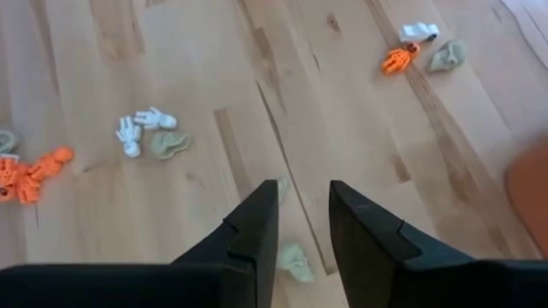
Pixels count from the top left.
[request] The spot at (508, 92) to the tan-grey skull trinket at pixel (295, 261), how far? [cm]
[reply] approx. 21.9cm
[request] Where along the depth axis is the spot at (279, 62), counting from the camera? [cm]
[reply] approx. 28.1cm
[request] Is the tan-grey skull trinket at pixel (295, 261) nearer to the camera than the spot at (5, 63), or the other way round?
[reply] the tan-grey skull trinket at pixel (295, 261)
